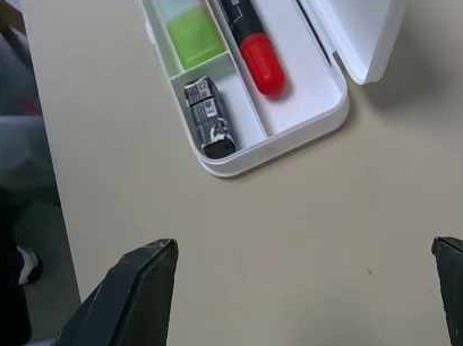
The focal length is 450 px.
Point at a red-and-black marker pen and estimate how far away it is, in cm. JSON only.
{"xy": [245, 23], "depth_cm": 24.3}
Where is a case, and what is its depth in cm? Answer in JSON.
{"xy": [327, 9], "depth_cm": 23.0}
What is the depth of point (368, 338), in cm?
19.7
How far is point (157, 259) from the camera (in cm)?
10.5
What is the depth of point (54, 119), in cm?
27.3
